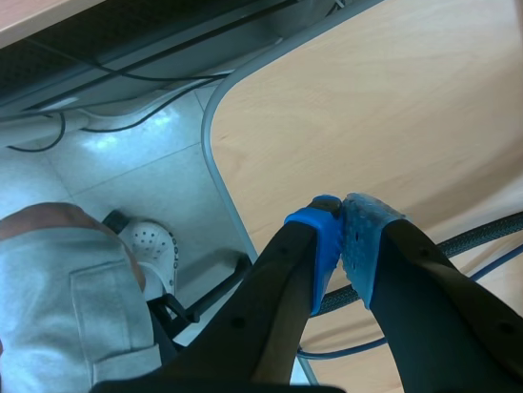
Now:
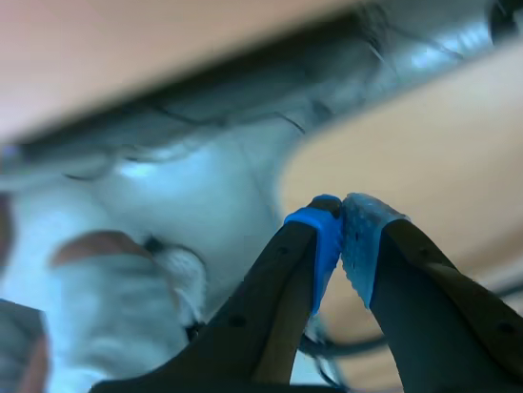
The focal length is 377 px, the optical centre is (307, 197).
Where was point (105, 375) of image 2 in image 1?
[60, 354]
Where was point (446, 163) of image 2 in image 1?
[397, 100]
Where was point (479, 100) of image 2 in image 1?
[431, 26]
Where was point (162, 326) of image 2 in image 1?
[121, 300]
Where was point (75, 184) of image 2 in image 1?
[27, 159]
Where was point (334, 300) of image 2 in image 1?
hidden
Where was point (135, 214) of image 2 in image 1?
[96, 187]
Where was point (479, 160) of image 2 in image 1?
[433, 96]
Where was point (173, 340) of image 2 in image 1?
[138, 315]
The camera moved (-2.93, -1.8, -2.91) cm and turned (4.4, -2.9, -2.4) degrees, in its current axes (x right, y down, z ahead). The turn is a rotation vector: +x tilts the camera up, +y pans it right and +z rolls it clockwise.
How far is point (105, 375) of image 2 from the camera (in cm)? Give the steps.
In image 1: (60, 354)
Lens distortion: small
With the camera's turn undone = (60, 354) rotated by (-4.4, 2.9, 2.4) degrees = (72, 373)
Parallax in x = 72 - 105 = -33 px
Pixels from centre = 72 - 307 = -235 px
Depth = (focal length × move right - pixels from centre × move ahead) / parallax = (377 × (-2.93) - (-235) × (-2.91)) / (-33) = (-1104.61 - 683.85) / (-33) = -1788.46 / (-33) = 54.2 cm
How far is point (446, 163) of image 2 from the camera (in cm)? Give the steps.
In image 1: (397, 100)
Lens distortion: small
With the camera's turn undone = (397, 100) rotated by (-4.4, 2.9, 2.4) degrees = (419, 133)
Parallax in y = 133 - 163 = -30 px
Pixels from centre = 133 - 197 = -64 px
Depth = (focal length × move down - pixels from centre × move ahead) / parallax = (377 × (-1.8) - (-64) × (-2.91)) / (-30) = (-678.6 - 186.24) / (-30) = -864.84 / (-30) = 28.8 cm
